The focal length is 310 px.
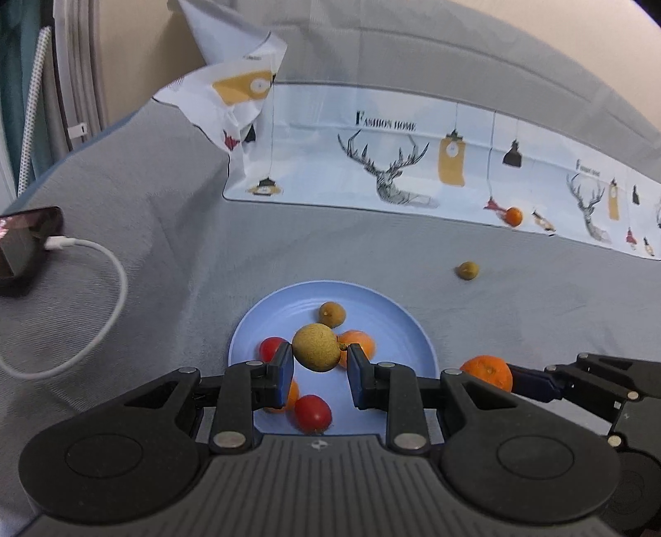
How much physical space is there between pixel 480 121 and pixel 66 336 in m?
0.74

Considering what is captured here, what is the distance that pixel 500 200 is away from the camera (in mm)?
594

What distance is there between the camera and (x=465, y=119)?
1.771ft

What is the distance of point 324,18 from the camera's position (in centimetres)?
43.1

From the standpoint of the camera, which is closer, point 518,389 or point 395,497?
point 395,497

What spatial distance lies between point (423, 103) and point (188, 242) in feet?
1.68

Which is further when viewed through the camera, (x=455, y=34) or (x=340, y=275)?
(x=455, y=34)

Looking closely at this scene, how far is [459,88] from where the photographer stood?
50.5 cm

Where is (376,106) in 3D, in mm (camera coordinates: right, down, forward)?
(105, -334, 533)

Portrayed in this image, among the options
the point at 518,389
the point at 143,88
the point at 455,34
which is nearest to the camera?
the point at 518,389

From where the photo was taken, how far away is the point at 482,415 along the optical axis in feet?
0.21

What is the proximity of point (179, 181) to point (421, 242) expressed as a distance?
35.2 cm

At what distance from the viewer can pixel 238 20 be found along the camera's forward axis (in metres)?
0.41

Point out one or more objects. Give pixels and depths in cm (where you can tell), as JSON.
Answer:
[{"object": "small orange", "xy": [513, 216], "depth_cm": 52.3}, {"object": "loose longan", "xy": [467, 271], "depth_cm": 40.4}, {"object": "light blue plate", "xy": [384, 314], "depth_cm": 32.6}, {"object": "white cable", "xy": [123, 284]}, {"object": "printed deer cloth", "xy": [393, 165], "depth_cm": 59.5}, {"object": "tan longan", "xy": [316, 348], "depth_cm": 14.1}]

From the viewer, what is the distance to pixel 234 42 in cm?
42.3

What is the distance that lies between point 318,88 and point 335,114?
0.210ft

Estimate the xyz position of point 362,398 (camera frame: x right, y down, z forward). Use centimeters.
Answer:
(1.4, 4.3, 10.0)

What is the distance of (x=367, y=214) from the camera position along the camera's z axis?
49.8 cm
